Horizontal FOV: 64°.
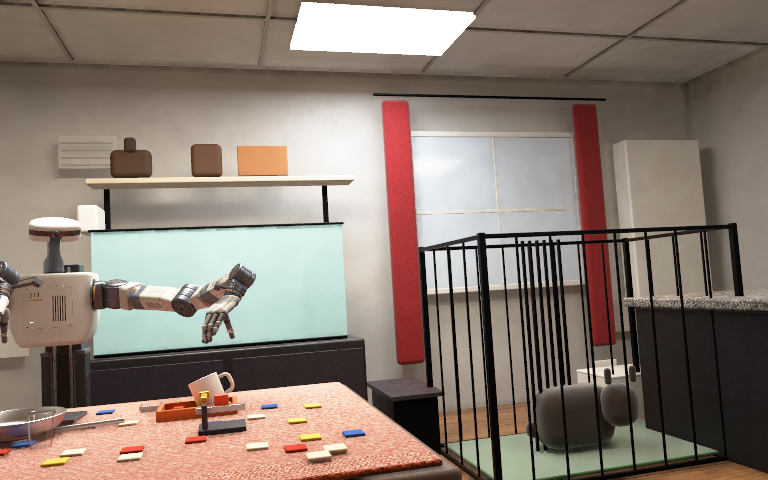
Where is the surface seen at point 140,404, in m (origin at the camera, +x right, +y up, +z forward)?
(-0.825, -0.557, 2.088)

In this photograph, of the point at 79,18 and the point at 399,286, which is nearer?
the point at 79,18

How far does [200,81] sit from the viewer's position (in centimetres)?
498.4

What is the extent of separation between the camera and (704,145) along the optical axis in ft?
19.58

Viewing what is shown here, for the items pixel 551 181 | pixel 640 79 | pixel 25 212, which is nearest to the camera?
pixel 25 212

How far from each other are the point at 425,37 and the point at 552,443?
2933mm

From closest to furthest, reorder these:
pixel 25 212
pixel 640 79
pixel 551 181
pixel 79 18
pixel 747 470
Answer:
1. pixel 747 470
2. pixel 79 18
3. pixel 25 212
4. pixel 551 181
5. pixel 640 79

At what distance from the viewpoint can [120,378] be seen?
353.2 centimetres

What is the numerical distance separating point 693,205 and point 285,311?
3979mm

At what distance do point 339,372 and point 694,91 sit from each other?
461.2 centimetres

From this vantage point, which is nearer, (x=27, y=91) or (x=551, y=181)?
(x=27, y=91)

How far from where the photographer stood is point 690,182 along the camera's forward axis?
567.6cm

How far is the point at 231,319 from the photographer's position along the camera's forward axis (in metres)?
3.77

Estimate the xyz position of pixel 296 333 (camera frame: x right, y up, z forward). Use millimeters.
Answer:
(-549, -586, 3863)

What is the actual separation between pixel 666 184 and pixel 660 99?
1.03 metres

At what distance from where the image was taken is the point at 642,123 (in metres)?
6.03

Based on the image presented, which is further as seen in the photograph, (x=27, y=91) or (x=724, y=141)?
(x=724, y=141)

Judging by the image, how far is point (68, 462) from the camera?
138.4cm

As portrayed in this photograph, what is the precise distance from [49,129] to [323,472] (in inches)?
174.17

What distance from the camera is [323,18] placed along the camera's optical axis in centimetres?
413.0

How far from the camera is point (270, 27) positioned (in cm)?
431.6

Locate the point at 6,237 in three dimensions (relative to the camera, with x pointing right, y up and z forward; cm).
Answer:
(-277.8, 1.8, 453.4)

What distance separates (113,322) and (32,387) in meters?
1.46
